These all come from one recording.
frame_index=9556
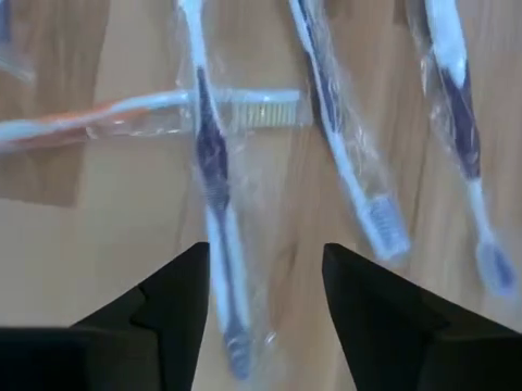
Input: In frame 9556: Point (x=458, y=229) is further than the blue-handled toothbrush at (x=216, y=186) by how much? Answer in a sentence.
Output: The depth of point (x=458, y=229) minus the depth of the blue-handled toothbrush at (x=216, y=186) comes out to 5.2 centimetres.
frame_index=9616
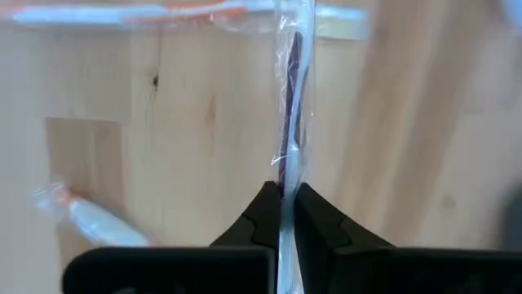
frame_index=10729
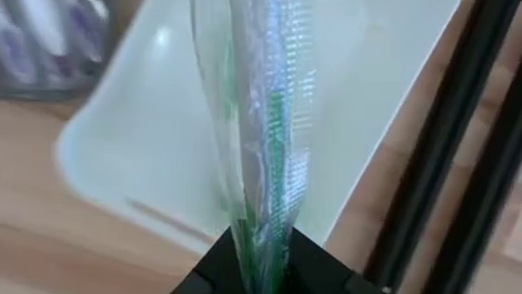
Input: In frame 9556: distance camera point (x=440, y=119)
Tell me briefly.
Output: The distance from the camera to point (x=440, y=119) is 19.3 centimetres.
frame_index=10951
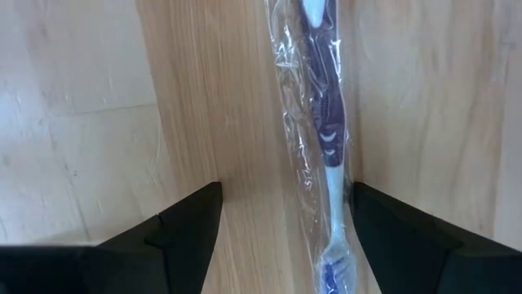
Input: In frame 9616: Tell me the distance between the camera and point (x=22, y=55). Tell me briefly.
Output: The camera sees point (x=22, y=55) at a depth of 12.7 centimetres.
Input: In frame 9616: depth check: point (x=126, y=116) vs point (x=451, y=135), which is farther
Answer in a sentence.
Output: Of point (x=126, y=116) and point (x=451, y=135), the one with the larger depth is point (x=451, y=135).
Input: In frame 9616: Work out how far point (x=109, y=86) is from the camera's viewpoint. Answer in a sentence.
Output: Relative to the camera, point (x=109, y=86) sits at a depth of 13.8 centimetres.
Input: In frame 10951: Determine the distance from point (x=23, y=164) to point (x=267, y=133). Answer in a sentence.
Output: Measured point to point, point (x=23, y=164) and point (x=267, y=133) are 8.4 centimetres apart.
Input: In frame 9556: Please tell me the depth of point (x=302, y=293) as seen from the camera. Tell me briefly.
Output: Point (x=302, y=293) lies at roughly 17.1 centimetres from the camera.
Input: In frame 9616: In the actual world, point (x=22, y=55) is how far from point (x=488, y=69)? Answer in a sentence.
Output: The vector from point (x=22, y=55) to point (x=488, y=69) has a length of 27.2 centimetres.
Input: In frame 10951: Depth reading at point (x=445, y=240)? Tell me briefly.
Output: Looking through the camera, point (x=445, y=240) is about 6.0 centimetres away.
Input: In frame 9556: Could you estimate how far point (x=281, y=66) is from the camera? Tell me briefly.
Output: The z-distance from the camera to point (x=281, y=66) is 16.3 centimetres.
